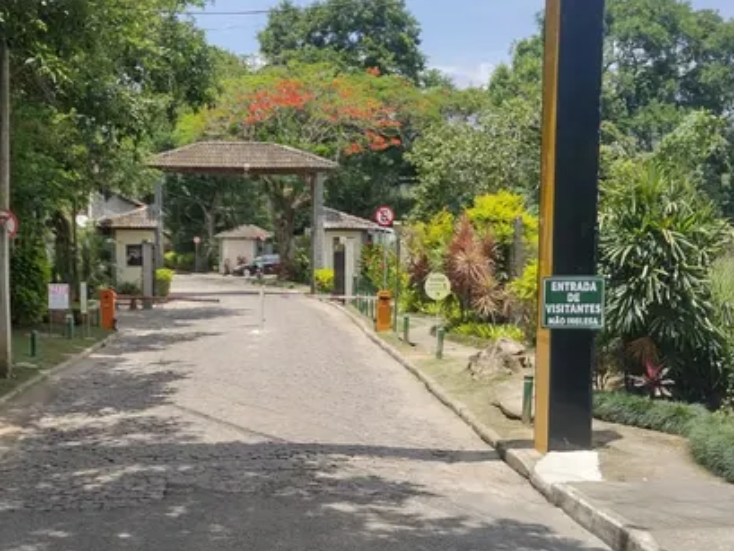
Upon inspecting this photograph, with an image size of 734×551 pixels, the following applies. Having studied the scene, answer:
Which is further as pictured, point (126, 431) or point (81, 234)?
point (81, 234)

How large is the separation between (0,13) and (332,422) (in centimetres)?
635

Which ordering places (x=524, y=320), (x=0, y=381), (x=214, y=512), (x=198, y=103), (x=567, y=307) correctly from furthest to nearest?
(x=198, y=103), (x=524, y=320), (x=0, y=381), (x=567, y=307), (x=214, y=512)

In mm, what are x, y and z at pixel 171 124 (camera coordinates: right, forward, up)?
(-5171, 29855, 3958)

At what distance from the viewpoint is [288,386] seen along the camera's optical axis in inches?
646

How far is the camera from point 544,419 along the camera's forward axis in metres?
10.7

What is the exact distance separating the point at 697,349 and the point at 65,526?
26.3 feet

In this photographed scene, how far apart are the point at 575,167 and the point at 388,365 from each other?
33.1 feet

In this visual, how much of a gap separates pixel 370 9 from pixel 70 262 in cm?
3803

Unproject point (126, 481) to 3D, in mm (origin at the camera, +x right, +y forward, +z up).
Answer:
(-2035, 9356, -1744)

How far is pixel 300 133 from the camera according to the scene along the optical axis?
49.7 meters

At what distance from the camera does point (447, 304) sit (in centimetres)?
2474

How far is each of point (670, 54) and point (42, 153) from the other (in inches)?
1257

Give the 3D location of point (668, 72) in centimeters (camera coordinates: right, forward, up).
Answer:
(1215, 4724, 814)

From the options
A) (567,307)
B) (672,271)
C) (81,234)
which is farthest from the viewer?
(81,234)

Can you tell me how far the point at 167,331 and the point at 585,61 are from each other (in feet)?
56.8

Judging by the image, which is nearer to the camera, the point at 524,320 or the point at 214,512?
the point at 214,512

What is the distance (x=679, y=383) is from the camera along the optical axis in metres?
13.4

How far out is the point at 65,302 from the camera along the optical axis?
20.4 m

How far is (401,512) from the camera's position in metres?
8.59

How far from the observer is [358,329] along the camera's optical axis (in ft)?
90.7

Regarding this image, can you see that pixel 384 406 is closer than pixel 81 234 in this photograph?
Yes

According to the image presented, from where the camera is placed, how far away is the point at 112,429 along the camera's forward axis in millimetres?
12308
